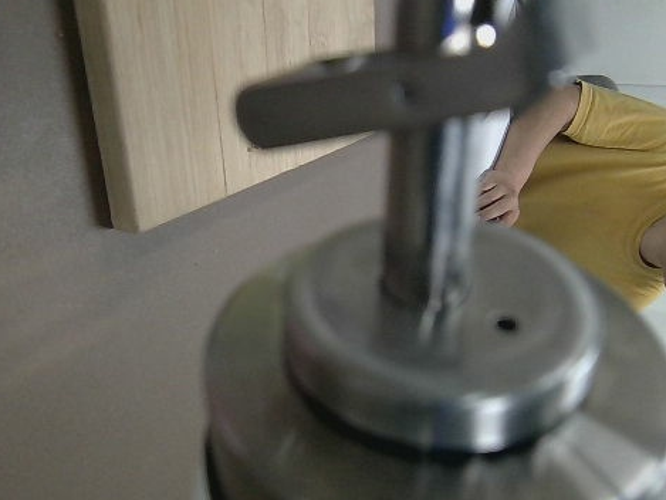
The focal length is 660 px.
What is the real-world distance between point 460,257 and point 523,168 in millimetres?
1089

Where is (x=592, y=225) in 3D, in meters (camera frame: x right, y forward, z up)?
(0.526, 1.335, 0.050)

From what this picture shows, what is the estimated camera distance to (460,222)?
0.412 feet

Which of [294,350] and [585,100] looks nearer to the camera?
[294,350]

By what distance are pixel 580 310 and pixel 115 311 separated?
0.235 meters

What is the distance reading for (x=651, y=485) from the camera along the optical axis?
0.391ft

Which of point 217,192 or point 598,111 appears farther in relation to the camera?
point 598,111

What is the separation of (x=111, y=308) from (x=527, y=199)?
1.200 metres

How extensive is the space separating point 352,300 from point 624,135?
1.288m

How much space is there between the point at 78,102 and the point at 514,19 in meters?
0.220

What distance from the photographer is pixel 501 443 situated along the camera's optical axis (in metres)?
0.119

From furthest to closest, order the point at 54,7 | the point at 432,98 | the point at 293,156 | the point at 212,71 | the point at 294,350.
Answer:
the point at 293,156 > the point at 212,71 > the point at 54,7 > the point at 294,350 > the point at 432,98

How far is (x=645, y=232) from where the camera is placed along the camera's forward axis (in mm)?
1294

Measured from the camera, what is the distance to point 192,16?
305 mm

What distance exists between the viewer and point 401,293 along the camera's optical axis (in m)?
0.133

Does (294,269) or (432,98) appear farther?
(294,269)

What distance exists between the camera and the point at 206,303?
0.371 metres

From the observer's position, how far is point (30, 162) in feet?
0.858

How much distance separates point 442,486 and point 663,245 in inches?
50.92

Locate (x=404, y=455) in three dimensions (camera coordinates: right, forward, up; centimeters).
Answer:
(1.3, 12.1, -3.8)

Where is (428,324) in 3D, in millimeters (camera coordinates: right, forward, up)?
(19, 131, -15)

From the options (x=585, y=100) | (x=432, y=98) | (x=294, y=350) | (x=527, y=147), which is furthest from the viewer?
(x=585, y=100)

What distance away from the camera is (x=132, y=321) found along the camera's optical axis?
12.75 inches
